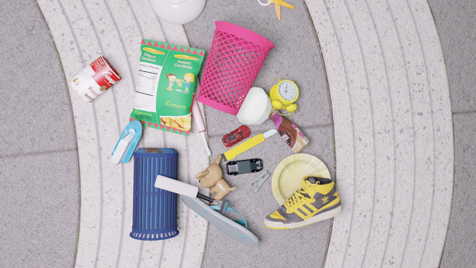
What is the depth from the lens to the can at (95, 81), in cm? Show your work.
Edges: (76, 93), (112, 66)
Real size across the line of sight: about 13.1 cm
Size in pixels = sqrt((112 - 76)^2 + (93 - 66)^2) = 45 px
Focal length: about 340 px
Depth = focal length * real size / size in pixels = 340 * 13.1 / 45 = 99.0 cm
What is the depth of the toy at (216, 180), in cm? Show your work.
Edges: (208, 166), (228, 193)
Real size across the line of sight: about 10.1 cm
Size in pixels = sqrt((228 - 208)^2 + (193 - 166)^2) = 34 px
Depth = focal length * real size / size in pixels = 340 * 10.1 / 34 = 101.0 cm
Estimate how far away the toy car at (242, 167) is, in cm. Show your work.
Edges: (226, 169), (262, 164)
Real size across the line of sight: about 11.4 cm
Size in pixels = sqrt((262 - 226)^2 + (169 - 164)^2) = 36 px
Depth = focal length * real size / size in pixels = 340 * 11.4 / 36 = 107.7 cm
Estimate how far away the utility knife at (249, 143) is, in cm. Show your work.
Edges: (223, 158), (275, 129)
Real size across the line of sight: about 18.5 cm
Size in pixels = sqrt((275 - 223)^2 + (158 - 129)^2) = 60 px
Depth = focal length * real size / size in pixels = 340 * 18.5 / 60 = 104.8 cm
